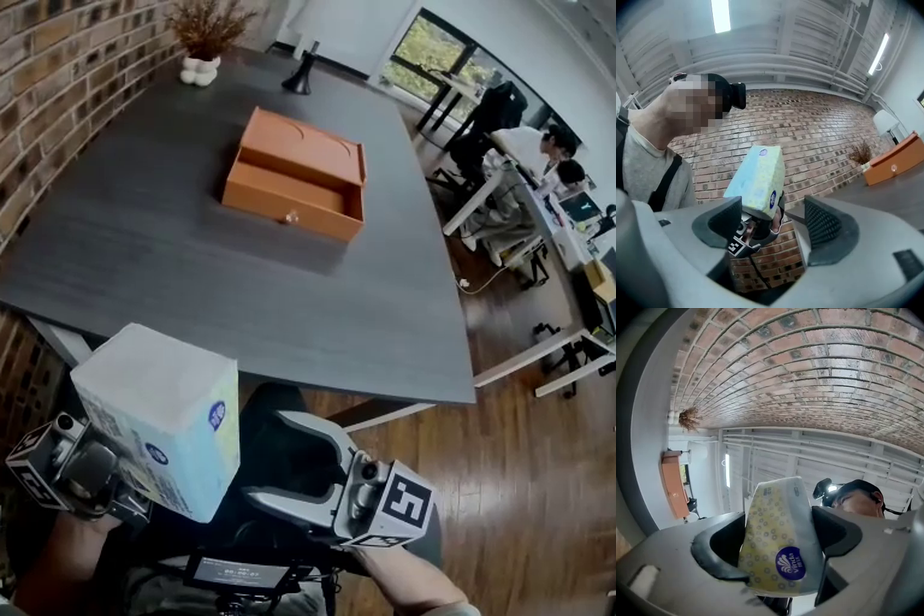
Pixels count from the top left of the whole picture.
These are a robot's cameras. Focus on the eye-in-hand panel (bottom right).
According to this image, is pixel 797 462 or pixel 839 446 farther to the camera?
pixel 797 462

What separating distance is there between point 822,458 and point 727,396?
1724 mm

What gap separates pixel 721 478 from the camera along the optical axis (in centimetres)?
351.5

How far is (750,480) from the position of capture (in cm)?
304.3

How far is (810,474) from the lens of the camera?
195.2 centimetres

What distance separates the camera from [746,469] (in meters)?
3.037

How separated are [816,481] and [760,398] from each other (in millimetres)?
1928

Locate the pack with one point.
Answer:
(779, 539)

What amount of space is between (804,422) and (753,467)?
2.161 metres

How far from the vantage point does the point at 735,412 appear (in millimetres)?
1024

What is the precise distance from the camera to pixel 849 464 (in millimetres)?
1364

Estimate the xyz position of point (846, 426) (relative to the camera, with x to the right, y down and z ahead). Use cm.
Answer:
(87.3, -41.8, 81.4)

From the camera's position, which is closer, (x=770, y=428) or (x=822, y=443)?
(x=822, y=443)

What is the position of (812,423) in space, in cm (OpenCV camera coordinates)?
(56.2, -51.4, 108.7)

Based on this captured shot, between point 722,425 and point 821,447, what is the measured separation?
93.51 inches

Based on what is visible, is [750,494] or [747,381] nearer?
[747,381]

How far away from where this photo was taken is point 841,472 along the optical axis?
61.58 inches

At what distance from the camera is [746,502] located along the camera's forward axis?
326.2 cm
